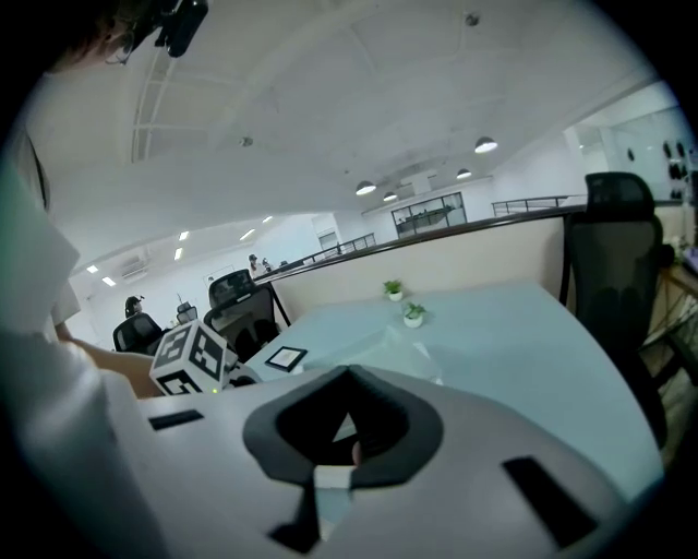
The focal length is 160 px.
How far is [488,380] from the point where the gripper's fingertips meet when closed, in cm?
36.6

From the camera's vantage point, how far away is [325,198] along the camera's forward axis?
15.037ft

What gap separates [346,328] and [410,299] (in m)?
0.320

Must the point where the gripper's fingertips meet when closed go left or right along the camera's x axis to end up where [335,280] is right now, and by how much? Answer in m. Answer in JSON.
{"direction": "left", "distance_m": 0.081}

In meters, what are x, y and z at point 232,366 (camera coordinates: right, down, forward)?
(-0.170, 0.122, 0.193)

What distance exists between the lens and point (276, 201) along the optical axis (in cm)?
330.9

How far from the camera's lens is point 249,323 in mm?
993

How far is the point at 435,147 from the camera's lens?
381.5 cm

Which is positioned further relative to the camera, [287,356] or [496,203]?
[496,203]

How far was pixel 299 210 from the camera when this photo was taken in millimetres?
3932

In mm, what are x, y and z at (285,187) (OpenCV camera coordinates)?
(-1513, -2191, 3371)

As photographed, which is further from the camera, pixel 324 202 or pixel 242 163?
pixel 324 202

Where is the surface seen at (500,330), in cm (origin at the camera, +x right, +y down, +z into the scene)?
(42.2, 13.7, 36.0)

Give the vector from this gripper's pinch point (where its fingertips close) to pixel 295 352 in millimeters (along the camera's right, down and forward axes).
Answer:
(-213, 227, 501)

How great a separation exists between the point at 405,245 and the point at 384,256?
0.112 m

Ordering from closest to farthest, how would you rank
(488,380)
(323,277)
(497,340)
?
(488,380), (497,340), (323,277)

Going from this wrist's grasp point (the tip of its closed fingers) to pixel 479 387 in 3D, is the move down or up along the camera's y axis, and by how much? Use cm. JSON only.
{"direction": "down", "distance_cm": 16.4}

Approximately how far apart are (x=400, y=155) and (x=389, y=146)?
2.272 ft

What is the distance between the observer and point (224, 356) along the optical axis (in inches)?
6.64

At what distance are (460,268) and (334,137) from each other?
3.818 meters

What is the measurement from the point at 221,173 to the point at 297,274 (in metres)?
2.874

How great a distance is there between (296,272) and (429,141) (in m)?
5.168

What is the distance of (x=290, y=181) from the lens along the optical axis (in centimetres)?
342.6

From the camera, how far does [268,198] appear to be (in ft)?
10.275

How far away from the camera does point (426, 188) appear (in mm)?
5050

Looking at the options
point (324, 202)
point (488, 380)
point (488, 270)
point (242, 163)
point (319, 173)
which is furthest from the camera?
point (324, 202)

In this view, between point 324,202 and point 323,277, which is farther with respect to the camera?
point 324,202
